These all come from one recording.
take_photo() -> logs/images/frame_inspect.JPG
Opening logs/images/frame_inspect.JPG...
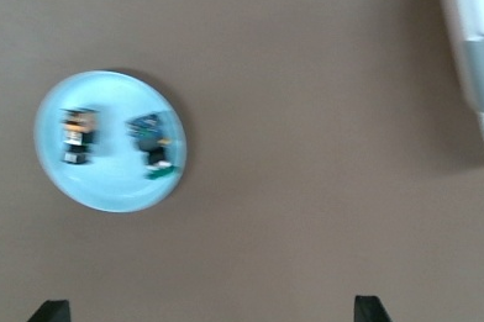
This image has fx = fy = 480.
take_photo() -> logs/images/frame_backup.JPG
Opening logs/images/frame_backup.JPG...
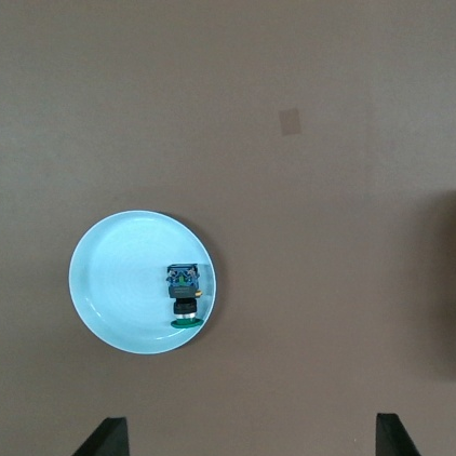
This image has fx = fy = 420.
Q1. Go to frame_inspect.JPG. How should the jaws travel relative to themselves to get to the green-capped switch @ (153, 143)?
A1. 10 centimeters left, 1 centimeter up, 41 centimeters forward

